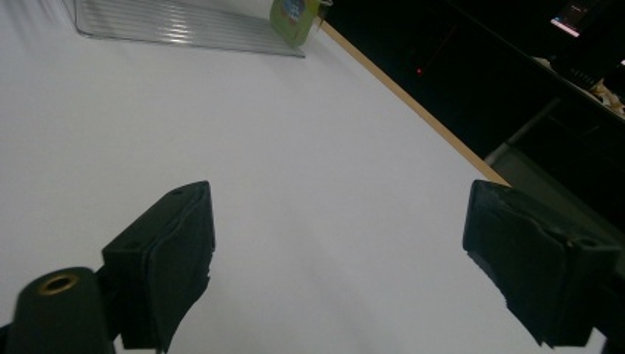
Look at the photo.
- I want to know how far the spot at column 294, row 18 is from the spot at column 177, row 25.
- 14.4 cm.
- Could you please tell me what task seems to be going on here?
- The gripper is open over an empty stretch of the table, possibly about to move toward the items at the far edge, though the exact task isn't clear.
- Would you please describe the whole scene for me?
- Two dark gripper fingers are held apart over a mostly empty white surface. At the far side there is a clear, ridged, flat item beside a green packet or box with a printed design. Beyond the table's light brown edge, the background is dark, with a small red light and part of a lit screen.
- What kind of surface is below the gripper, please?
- A white tabletop
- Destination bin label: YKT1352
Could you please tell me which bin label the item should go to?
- YKT1352
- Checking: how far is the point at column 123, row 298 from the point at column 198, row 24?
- 35.2 cm.
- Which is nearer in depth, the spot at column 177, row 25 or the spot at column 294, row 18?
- The spot at column 177, row 25.
